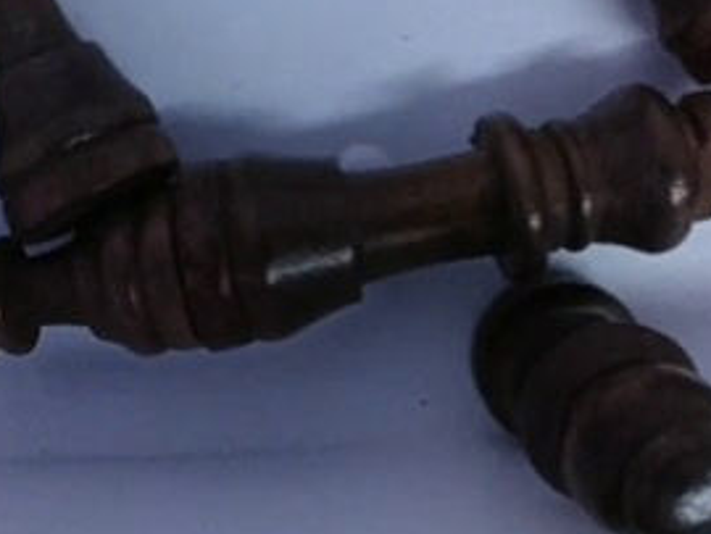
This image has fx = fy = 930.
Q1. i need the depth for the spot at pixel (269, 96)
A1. 9.1 centimeters.

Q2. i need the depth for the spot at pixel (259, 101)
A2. 9.1 centimeters.

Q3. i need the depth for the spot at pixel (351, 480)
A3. 8.8 centimeters.

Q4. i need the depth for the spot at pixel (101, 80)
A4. 8.1 centimeters.

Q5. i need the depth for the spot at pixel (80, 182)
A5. 7.9 centimeters.

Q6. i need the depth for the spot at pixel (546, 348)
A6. 8.2 centimeters.

